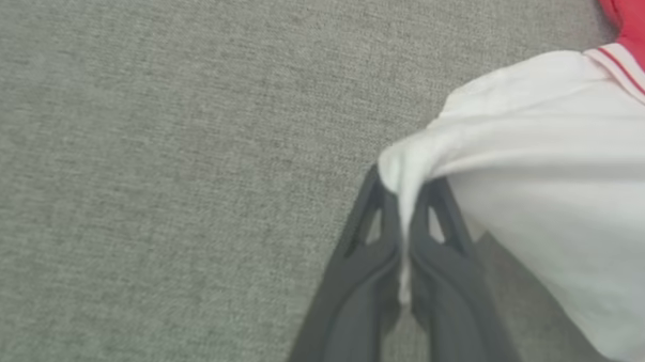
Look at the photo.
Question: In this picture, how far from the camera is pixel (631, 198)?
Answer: 10.2 cm

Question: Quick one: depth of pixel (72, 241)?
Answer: 16.1 cm

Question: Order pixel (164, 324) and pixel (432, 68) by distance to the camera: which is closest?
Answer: Pixel (164, 324)

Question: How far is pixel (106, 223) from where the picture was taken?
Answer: 16.3 cm

